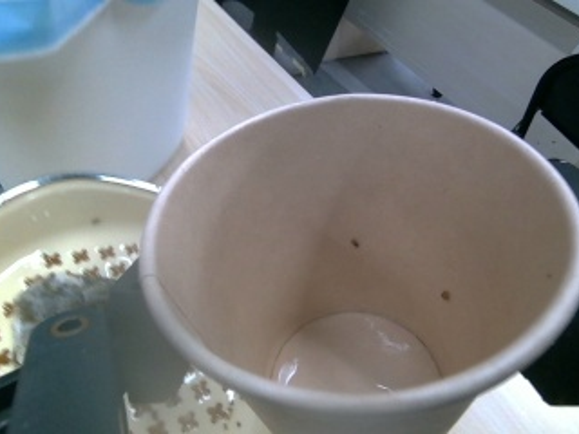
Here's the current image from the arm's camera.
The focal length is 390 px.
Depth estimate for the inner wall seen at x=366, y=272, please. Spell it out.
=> Thirteen centimetres
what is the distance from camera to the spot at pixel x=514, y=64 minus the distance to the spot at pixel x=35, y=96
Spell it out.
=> One hundred three centimetres
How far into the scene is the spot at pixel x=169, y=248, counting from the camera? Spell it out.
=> Eight centimetres
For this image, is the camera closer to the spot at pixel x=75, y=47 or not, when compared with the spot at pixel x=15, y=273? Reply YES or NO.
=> NO
